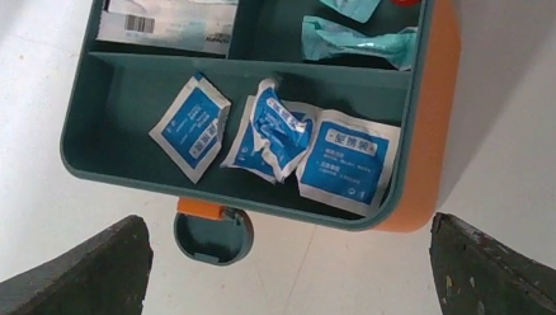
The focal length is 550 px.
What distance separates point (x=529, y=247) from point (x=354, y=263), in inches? I'd say 5 in.
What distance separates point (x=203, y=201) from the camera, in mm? Maybe 289 mm.
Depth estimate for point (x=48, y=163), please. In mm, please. Roughly 523 mm from the viewpoint.
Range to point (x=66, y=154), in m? Maybe 0.34 m.
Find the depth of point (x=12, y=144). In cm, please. Estimated at 55 cm.
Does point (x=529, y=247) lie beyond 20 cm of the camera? Yes.
